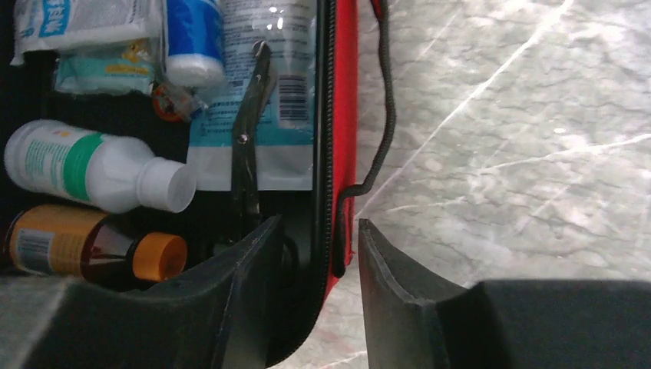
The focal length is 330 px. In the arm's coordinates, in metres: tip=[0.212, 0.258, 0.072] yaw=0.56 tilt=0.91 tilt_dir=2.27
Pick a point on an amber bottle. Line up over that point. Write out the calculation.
Amber bottle: at (92, 250)
Where the gripper would land: (318, 224)
Error right in the picture ≈ -0.124 m
Error up in the picture ≈ -0.015 m
Picture right, in the arm's axes = (cos(yaw), sin(yaw)) = (cos(0.56), sin(0.56)) = (0.847, 0.531)
Picture up, in the arm's axes = (-sin(yaw), cos(yaw)) = (-0.531, 0.847)
Move = error right × picture right + error up × picture up = -0.124 × (0.847, 0.531) + (-0.015) × (-0.531, 0.847) = (-0.097, -0.079) m
New position = tip + move = (0.212, 0.258) + (-0.097, -0.079) = (0.115, 0.179) m
Distance to move = √((-0.097)² + (-0.079)²) = 0.125 m
Already lined up (within 0.02 m)? 0.125 ≥ 0.02, so no
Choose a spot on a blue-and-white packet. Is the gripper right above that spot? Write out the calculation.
Blue-and-white packet: at (292, 92)
Where the gripper would land: (318, 224)
Error right in the picture ≈ -0.022 m
Error up in the picture ≈ 0.070 m
Picture right, in the arm's axes = (cos(yaw), sin(yaw)) = (cos(0.56), sin(0.56)) = (0.847, 0.531)
Picture up, in the arm's axes = (-sin(yaw), cos(yaw)) = (-0.531, 0.847)
Move = error right × picture right + error up × picture up = -0.022 × (0.847, 0.531) + 0.070 × (-0.531, 0.847) = (-0.056, 0.048) m
New position = tip + move = (0.212, 0.258) + (-0.056, 0.048) = (0.156, 0.306) m
Distance to move = √((-0.056)² + 0.048²) = 0.074 m
Lined up (within 0.02 m)? 0.074 ≥ 0.02, so no
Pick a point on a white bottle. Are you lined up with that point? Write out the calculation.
White bottle: at (84, 165)
Where the gripper would land: (318, 224)
Error right in the picture ≈ -0.126 m
Error up in the picture ≈ 0.028 m
Picture right, in the arm's axes = (cos(yaw), sin(yaw)) = (cos(0.56), sin(0.56)) = (0.847, 0.531)
Picture up, in the arm's axes = (-sin(yaw), cos(yaw)) = (-0.531, 0.847)
Move = error right × picture right + error up × picture up = -0.126 × (0.847, 0.531) + 0.028 × (-0.531, 0.847) = (-0.122, -0.043) m
New position = tip + move = (0.212, 0.258) + (-0.122, -0.043) = (0.090, 0.215) m
Distance to move = √((-0.122)² + (-0.043)²) = 0.129 m
Lined up (within 0.02 m)? 0.129 ≥ 0.02, so no
